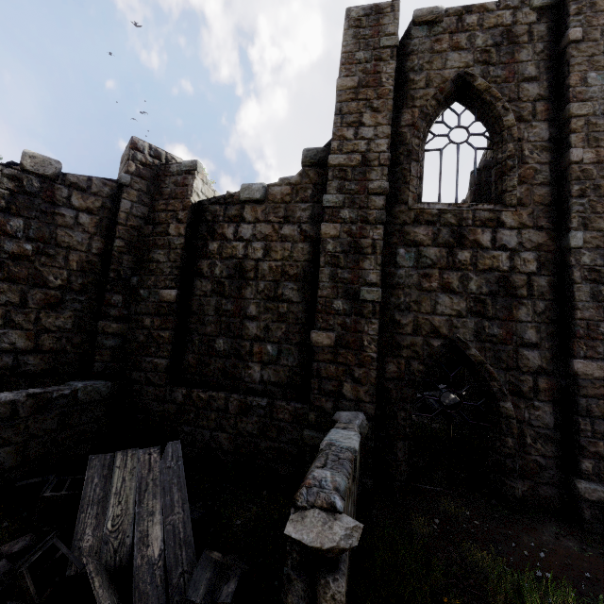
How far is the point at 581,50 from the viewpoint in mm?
6074

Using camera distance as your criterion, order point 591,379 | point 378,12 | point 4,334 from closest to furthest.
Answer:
1. point 591,379
2. point 4,334
3. point 378,12

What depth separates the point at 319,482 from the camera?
2.79 metres

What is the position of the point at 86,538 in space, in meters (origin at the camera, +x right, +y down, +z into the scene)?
(-2.91, 3.20, 4.08)

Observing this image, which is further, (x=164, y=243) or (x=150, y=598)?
(x=164, y=243)

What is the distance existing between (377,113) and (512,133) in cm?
290

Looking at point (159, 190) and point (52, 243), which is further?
point (159, 190)

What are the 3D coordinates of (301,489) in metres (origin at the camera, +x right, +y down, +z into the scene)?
(0.00, 1.66, 2.67)

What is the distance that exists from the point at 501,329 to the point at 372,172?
4164mm

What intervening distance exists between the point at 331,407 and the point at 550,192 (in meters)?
6.18

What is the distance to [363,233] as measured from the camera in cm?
638

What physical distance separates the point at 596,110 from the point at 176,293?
9.51 m

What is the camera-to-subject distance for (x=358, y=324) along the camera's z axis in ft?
20.2

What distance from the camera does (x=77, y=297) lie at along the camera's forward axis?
7.05 meters

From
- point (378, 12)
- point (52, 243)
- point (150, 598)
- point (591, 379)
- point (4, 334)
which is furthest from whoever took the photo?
point (378, 12)

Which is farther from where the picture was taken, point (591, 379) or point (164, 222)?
point (164, 222)

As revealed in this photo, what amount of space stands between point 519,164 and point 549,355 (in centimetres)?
391

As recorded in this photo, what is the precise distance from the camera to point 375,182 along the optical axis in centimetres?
648

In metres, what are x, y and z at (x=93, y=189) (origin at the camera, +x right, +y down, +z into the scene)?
(-5.03, -2.72, 7.29)

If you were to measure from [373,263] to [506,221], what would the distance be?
2833mm

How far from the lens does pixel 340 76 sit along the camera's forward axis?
7.17 metres

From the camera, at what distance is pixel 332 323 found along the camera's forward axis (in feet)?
20.5

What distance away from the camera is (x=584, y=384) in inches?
205
